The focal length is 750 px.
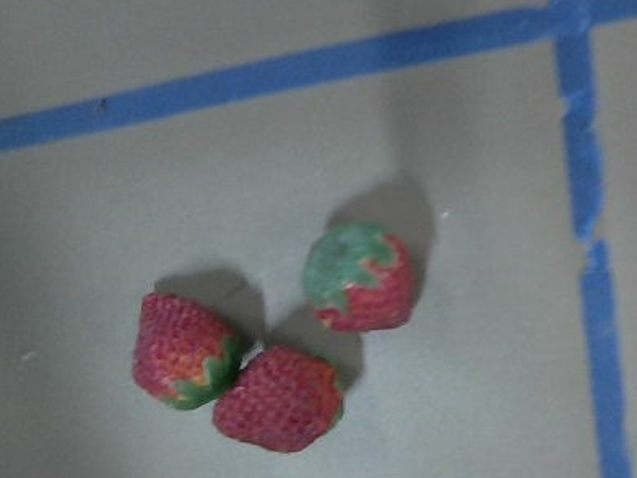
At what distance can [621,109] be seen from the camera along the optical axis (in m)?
0.202

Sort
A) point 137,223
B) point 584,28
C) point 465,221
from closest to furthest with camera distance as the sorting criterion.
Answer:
point 584,28 < point 465,221 < point 137,223

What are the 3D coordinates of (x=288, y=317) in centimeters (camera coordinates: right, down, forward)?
(-0.9, 2.5, 24.0)

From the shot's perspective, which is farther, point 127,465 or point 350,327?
point 127,465

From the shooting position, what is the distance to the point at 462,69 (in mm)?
208

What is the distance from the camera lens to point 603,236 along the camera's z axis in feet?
0.696

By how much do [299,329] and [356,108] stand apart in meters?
0.072

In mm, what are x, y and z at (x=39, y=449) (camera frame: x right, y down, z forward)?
(-98, 74, 272)

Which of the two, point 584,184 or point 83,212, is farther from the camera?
point 83,212

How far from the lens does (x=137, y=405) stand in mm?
259

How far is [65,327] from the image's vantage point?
0.257m

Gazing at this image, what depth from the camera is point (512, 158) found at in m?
0.211

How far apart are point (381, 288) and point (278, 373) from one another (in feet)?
0.138

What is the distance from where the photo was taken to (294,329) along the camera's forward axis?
0.240 m

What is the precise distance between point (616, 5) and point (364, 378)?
5.19 inches

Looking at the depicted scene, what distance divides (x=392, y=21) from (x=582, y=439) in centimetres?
13.9

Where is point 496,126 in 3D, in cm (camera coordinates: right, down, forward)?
(5.0, -3.2, 21.0)

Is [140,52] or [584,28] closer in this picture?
[584,28]

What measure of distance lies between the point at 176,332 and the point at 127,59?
3.22 inches

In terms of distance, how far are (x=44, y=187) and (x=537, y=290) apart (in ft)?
0.512

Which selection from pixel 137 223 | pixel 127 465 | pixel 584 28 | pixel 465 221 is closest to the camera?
pixel 584 28

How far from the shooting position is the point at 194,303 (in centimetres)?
23.9

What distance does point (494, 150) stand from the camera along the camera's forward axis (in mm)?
212
